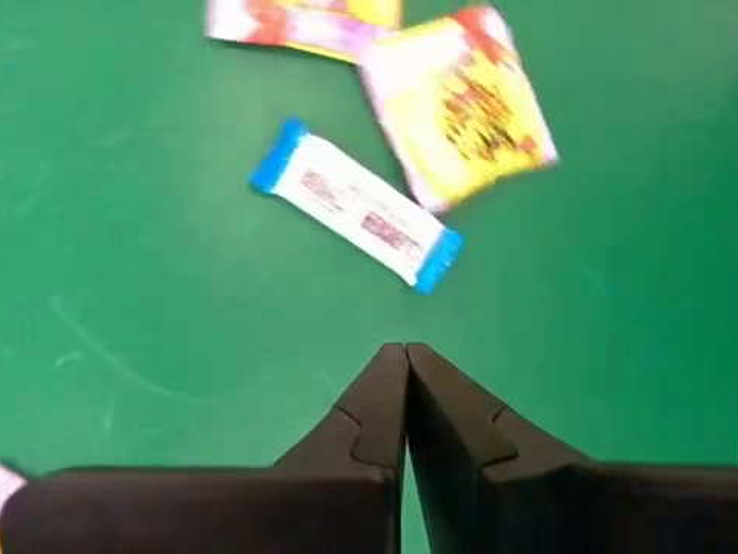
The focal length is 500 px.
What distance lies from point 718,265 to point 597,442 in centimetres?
13.1

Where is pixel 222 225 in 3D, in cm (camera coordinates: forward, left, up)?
(20.6, 6.1, 2.1)

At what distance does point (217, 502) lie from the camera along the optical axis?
0.035 meters

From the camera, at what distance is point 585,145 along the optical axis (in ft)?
0.866

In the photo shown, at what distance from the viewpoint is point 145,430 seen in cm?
19.5

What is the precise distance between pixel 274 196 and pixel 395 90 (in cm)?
7.3

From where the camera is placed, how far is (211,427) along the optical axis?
0.666 ft

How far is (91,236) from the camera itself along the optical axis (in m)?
0.190

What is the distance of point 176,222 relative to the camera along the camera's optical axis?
200 mm

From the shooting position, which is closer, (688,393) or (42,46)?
(42,46)

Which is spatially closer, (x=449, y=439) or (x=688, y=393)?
(x=449, y=439)

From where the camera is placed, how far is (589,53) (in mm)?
266

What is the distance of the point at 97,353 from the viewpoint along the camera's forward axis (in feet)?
0.624

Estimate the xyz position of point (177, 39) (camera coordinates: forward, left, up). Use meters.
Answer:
(0.201, 0.078, 0.097)

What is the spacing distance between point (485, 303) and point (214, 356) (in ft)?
0.421

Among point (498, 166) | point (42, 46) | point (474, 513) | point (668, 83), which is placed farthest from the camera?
point (668, 83)

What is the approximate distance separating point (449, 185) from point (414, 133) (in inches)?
1.13
